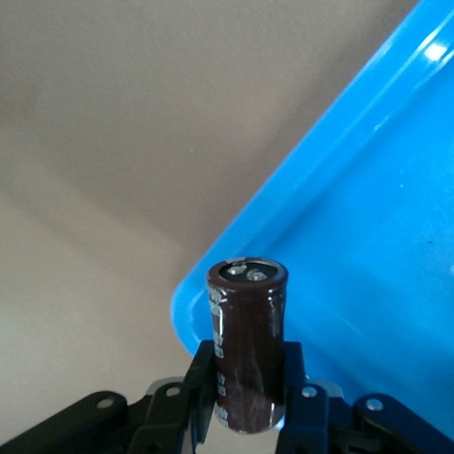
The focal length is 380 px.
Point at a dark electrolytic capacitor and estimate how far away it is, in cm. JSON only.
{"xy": [245, 285], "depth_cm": 12.7}
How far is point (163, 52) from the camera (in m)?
0.201
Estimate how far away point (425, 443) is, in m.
0.093
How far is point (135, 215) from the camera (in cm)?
24.4
